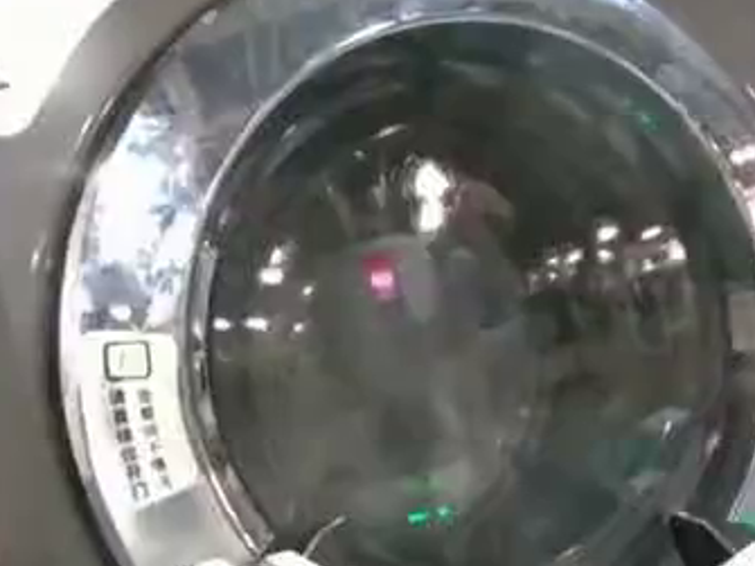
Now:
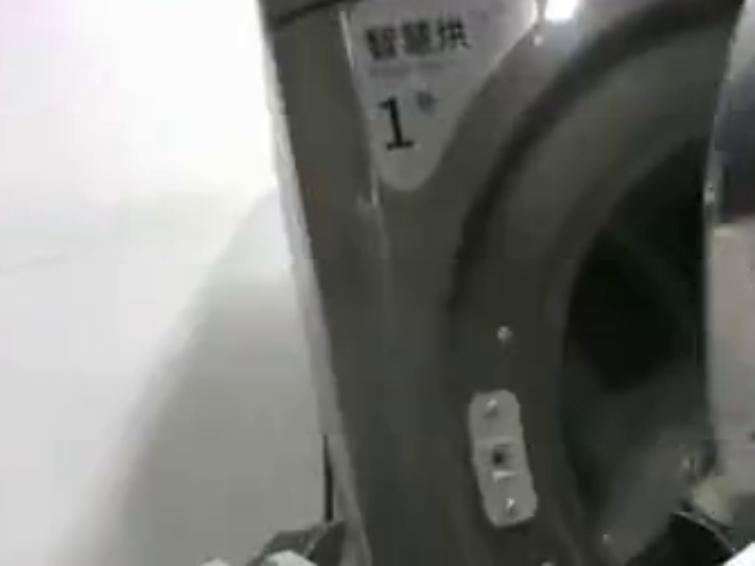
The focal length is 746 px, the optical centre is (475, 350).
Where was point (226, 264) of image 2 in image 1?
hidden
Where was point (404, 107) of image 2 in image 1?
out of view
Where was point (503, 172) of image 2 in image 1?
[112, 119]
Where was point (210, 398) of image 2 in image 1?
hidden
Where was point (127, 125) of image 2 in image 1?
out of view
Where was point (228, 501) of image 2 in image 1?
hidden
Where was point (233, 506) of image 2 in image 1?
hidden
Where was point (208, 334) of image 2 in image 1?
hidden
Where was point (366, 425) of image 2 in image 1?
out of view
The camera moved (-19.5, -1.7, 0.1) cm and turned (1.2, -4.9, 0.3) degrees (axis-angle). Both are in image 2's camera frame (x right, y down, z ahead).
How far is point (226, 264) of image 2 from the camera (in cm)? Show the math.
Same point in image 1: hidden, so can't triangulate
Depth ≈ 116.9 cm
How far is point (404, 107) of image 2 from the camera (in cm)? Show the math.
Same point in image 1: out of view, so can't triangulate
Depth ≈ 45.0 cm
